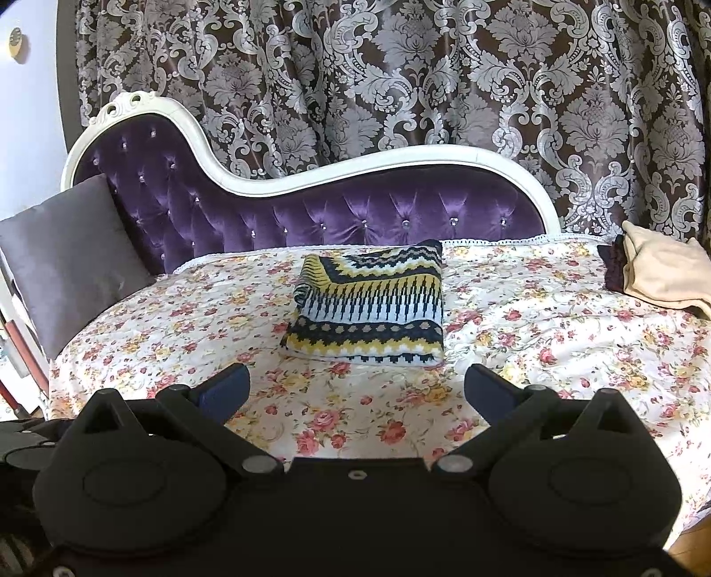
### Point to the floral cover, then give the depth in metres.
[533, 337], 0.347 metres

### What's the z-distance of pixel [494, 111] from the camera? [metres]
approx. 0.522 metres

